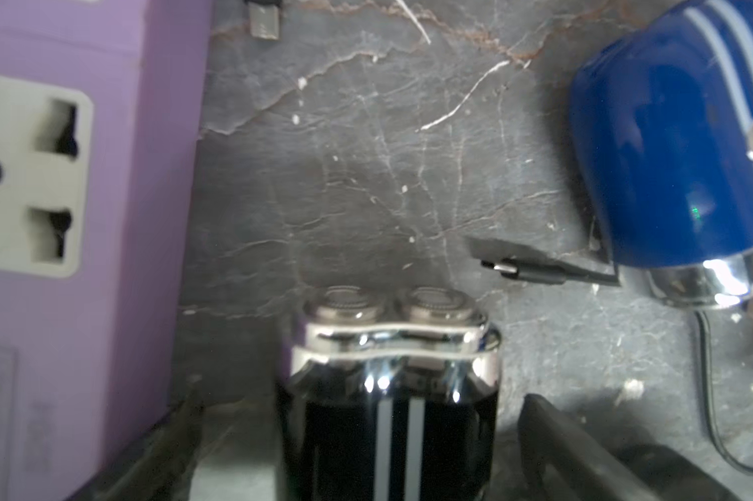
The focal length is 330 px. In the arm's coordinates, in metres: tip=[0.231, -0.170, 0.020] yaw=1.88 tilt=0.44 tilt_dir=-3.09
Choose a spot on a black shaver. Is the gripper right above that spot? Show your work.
Black shaver: at (385, 427)
Going straight down, the gripper lands at: (359, 420)
Offset right in the image ≈ 0.003 m
Offset up in the image ≈ 0.012 m, after correcting for the viewing angle (in raw pixels, the point is below the landing spot)
Image right, in the arm's axes = (cos(yaw), sin(yaw)) = (cos(1.88), sin(1.88)) = (-0.304, 0.953)
Image up, in the arm's axes = (-sin(yaw), cos(yaw)) = (-0.953, -0.304)
Move = offset right × image right + offset up × image up = 0.003 × (-0.304, 0.953) + 0.012 × (-0.953, -0.304) = (-0.012, -0.001) m
Target = tip + move = (0.231, -0.170) + (-0.012, -0.001) = (0.219, -0.171) m
Length of the move = √((-0.012)² + (-0.001)²) = 0.012 m
Lined up (within 0.02 m)? 0.012 < 0.02, so yes
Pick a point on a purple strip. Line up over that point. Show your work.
Purple strip: at (38, 205)
Going straight down, the gripper lands at: (359, 420)
Offset right in the image ≈ -0.064 m
Offset up in the image ≈ 0.056 m
Image right, in the arm's axes = (cos(yaw), sin(yaw)) = (cos(1.88), sin(1.88)) = (-0.304, 0.953)
Image up, in the arm's axes = (-sin(yaw), cos(yaw)) = (-0.953, -0.304)
Move = offset right × image right + offset up × image up = -0.064 × (-0.304, 0.953) + 0.056 × (-0.953, -0.304) = (-0.034, -0.078) m
Target = tip + move = (0.231, -0.170) + (-0.034, -0.078) = (0.197, -0.248) m
Length of the move = √((-0.034)² + (-0.078)²) = 0.085 m
Lined up to begin with (within 0.02 m)? 0.085 ≥ 0.02, so no
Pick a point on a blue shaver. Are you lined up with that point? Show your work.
Blue shaver: at (701, 143)
Going straight down, the gripper lands at: (359, 420)
Offset right in the image ≈ 0.076 m
Offset up in the image ≈ 0.069 m
Image right, in the arm's axes = (cos(yaw), sin(yaw)) = (cos(1.88), sin(1.88)) = (-0.304, 0.953)
Image up, in the arm's axes = (-sin(yaw), cos(yaw)) = (-0.953, -0.304)
Move = offset right × image right + offset up × image up = 0.076 × (-0.304, 0.953) + 0.069 × (-0.953, -0.304) = (-0.089, 0.051) m
Target = tip + move = (0.231, -0.170) + (-0.089, 0.051) = (0.142, -0.119) m
Length of the move = √((-0.089)² + 0.051²) = 0.103 m
Lined up (within 0.02 m)? 0.103 ≥ 0.02, so no
